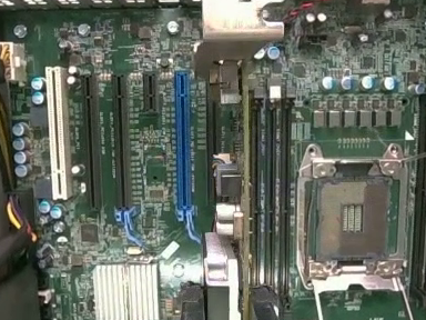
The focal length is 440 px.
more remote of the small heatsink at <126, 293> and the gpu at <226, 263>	the small heatsink
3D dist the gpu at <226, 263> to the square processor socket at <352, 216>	7 in
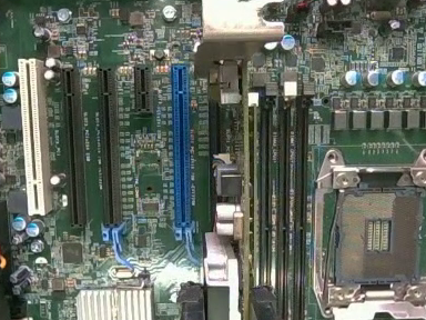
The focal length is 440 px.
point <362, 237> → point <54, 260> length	7 in
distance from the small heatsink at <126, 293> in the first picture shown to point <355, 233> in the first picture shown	7 in
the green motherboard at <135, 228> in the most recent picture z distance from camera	10 in
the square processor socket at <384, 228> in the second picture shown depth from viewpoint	10 in
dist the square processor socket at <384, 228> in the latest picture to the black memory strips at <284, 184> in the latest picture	3 in
